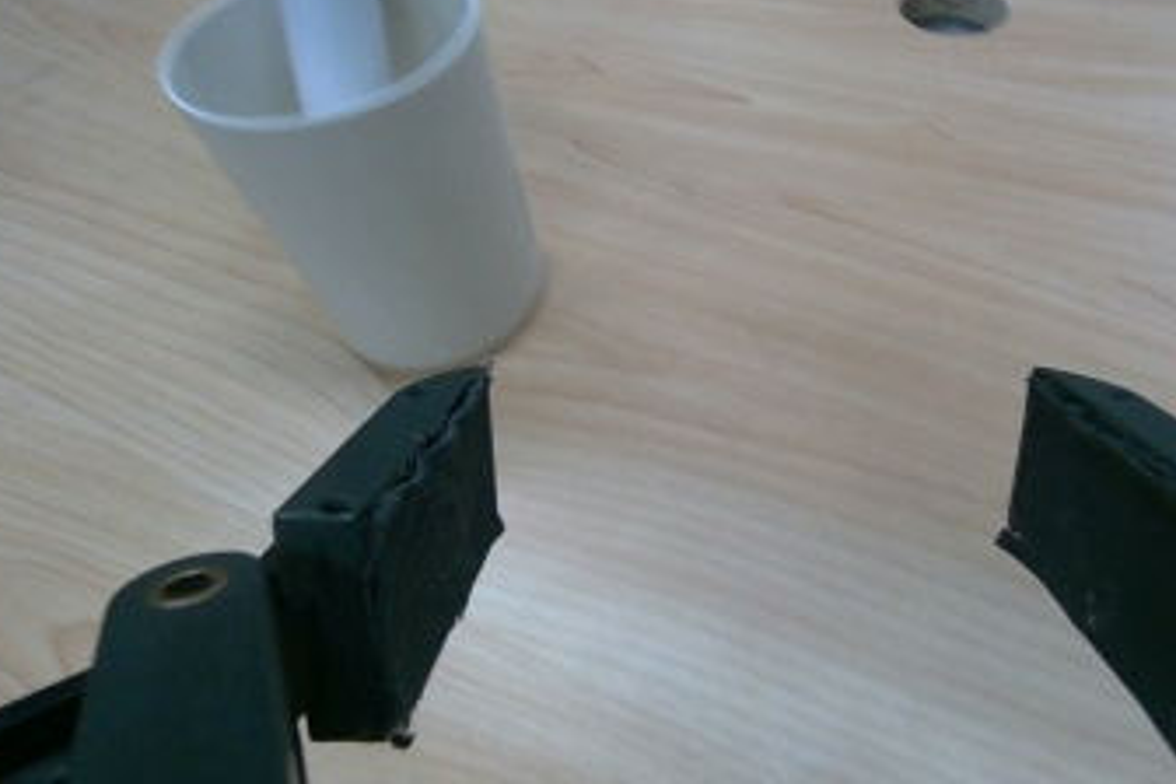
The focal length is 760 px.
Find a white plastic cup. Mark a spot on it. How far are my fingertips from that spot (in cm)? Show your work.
Where the fingertips would meet: at (748, 407), depth ≈ 11.2 cm
White plastic cup: at (383, 190), depth ≈ 18.7 cm
Ahead = object depth - fingertip depth = 18.7 - 11.2 = 7.5 cm
Right of the fingertips ≈ -8.4 cm
Down from the fingertips ≈ -4.9 cm
Straight-line distance = √(ahead² + right² + down²) = √(7.5² + (-8.4)² + (-4.9)²) = 12.3 cm
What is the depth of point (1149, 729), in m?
0.170
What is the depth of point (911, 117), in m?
0.309
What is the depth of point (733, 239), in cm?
27.2
